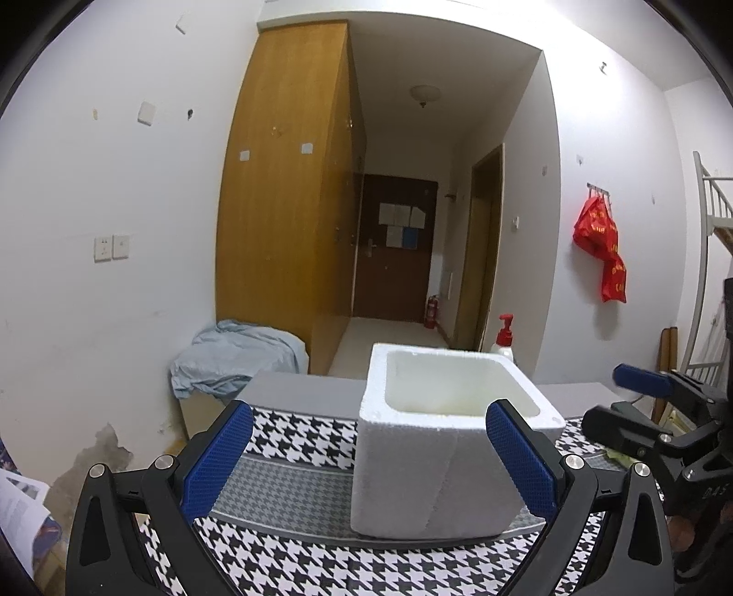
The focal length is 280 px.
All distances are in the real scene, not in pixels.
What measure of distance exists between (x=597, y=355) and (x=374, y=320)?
2977mm

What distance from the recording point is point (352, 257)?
3518 mm

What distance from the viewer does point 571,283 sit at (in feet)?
4.129

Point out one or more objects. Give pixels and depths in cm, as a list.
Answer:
- houndstooth cloth (298, 426): 42.3 cm
- white foam box (426, 458): 19.7 cm
- crumpled blue cloth (238, 357): 116.8 cm

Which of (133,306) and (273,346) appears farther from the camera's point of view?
(273,346)

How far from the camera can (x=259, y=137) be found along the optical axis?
1231 millimetres

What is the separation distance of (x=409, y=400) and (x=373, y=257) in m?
3.651

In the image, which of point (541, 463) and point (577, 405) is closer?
point (541, 463)

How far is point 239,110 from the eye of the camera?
1183 mm

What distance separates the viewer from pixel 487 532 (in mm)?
221

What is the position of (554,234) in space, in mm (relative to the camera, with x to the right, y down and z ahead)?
(1017, -466, 1258)

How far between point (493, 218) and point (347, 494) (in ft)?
8.073

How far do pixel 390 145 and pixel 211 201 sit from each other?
310.2 cm

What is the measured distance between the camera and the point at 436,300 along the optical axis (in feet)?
12.567

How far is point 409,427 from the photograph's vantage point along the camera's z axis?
7.53 inches

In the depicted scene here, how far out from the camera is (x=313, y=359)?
1.602m

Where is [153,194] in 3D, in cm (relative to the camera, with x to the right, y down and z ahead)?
(-86.4, -50.0, 80.1)
